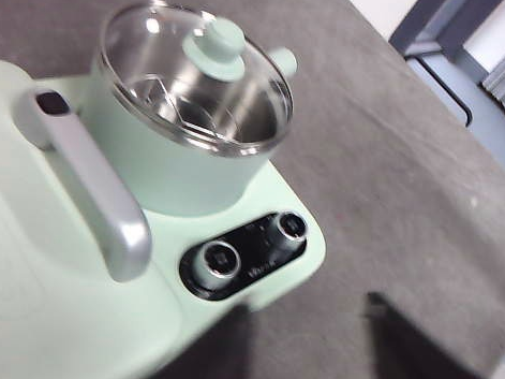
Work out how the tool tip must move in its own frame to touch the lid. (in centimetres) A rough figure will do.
left by 10 cm; up by 3 cm; forward by 28 cm

